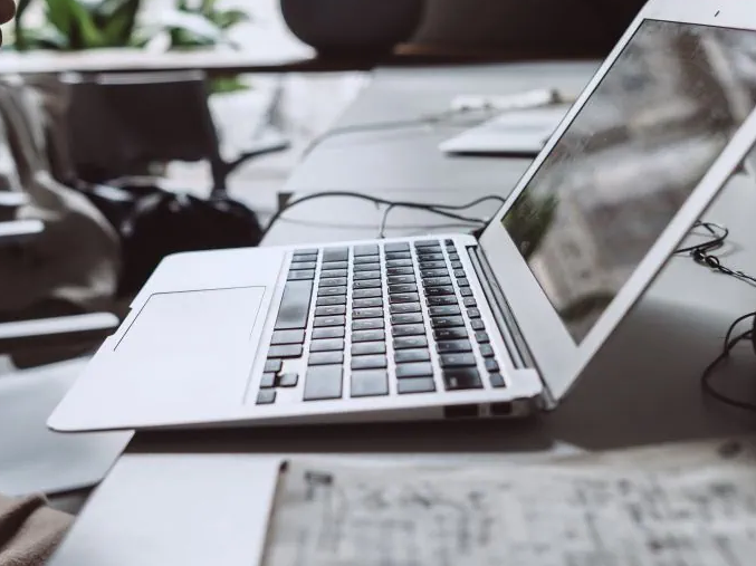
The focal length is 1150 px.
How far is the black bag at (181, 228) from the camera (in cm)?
229.7
